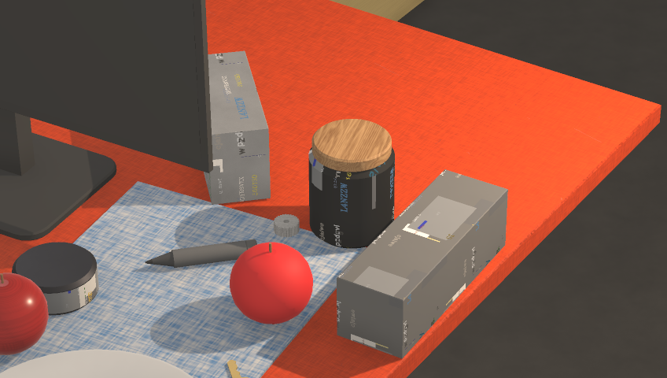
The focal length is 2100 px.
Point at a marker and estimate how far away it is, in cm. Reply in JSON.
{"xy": [203, 254], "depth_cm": 215.0}
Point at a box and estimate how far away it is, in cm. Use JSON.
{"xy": [421, 263], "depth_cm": 204.4}
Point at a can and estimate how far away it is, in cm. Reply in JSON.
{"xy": [60, 275], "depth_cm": 208.9}
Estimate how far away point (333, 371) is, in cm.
202.0
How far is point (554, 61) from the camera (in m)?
3.783
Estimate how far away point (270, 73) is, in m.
2.484
